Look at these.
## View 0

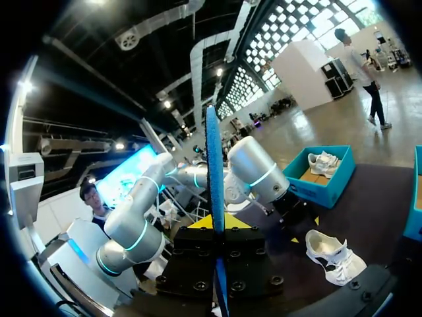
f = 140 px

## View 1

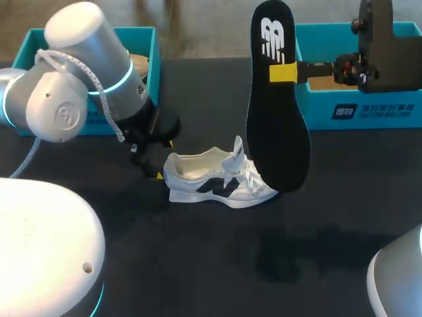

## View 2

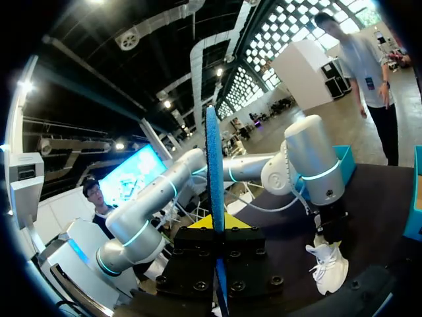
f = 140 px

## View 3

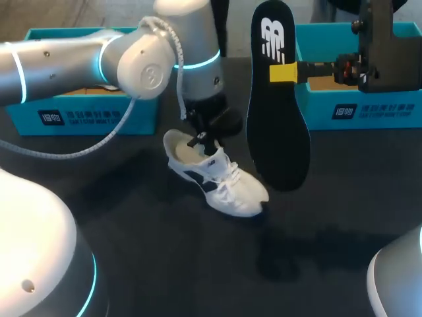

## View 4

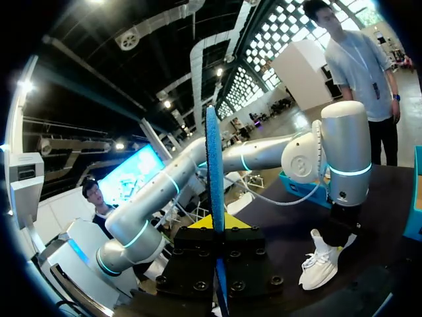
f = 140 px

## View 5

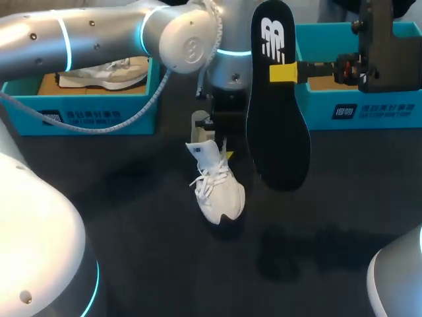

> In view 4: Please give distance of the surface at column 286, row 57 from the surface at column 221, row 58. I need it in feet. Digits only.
10.8
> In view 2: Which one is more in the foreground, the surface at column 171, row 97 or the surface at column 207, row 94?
surface at column 171, row 97
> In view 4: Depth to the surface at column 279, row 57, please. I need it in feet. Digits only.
13.8
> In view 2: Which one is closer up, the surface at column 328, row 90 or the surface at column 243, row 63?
surface at column 328, row 90
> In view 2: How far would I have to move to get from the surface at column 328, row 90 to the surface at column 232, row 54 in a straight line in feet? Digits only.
15.9
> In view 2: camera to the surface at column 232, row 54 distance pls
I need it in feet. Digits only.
18.0
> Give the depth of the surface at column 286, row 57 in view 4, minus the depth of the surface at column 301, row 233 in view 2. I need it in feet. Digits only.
11.5
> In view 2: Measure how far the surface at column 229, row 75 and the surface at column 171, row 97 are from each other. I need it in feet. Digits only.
12.2
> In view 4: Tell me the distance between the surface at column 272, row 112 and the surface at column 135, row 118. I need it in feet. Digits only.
23.0
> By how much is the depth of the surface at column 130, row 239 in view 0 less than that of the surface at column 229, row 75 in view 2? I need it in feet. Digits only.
22.9
